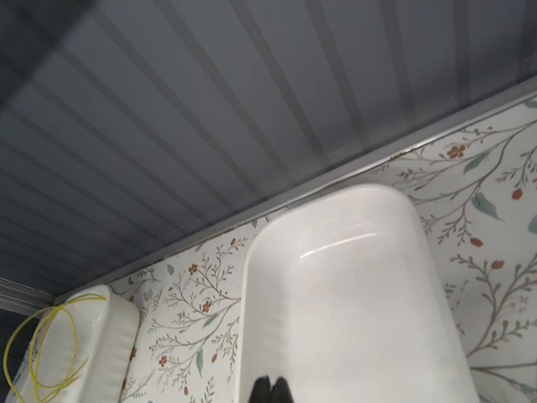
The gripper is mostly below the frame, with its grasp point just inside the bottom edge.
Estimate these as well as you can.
Estimate how much forward motion is left before the fingertips come level with the white tray located at <340, 293>. Report lengths in cm. Answer: 16.3cm
Which way to the white tray located at <340, 293> from the tool tip, left or right? Answer: right
